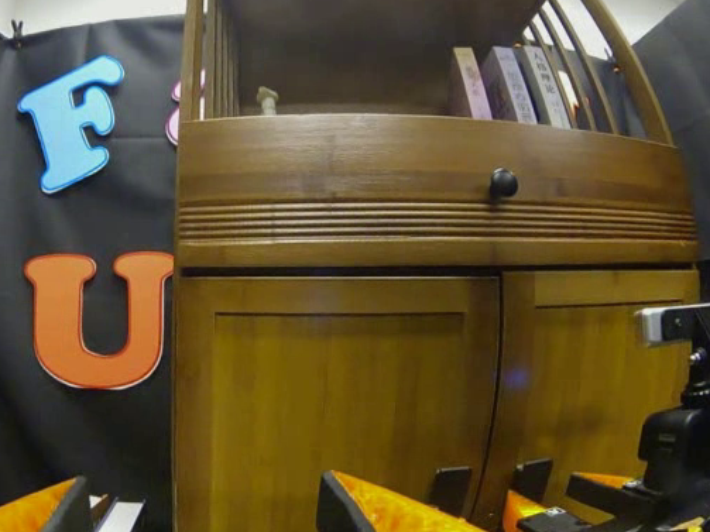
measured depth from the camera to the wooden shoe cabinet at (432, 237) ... 35.3 centimeters
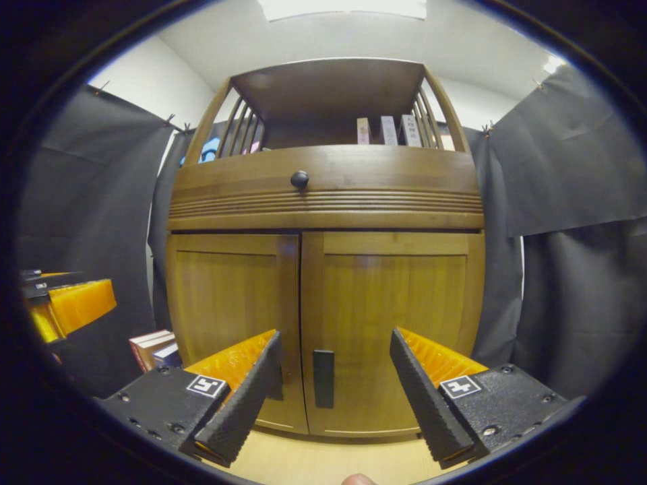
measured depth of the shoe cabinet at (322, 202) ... 30.4 centimeters
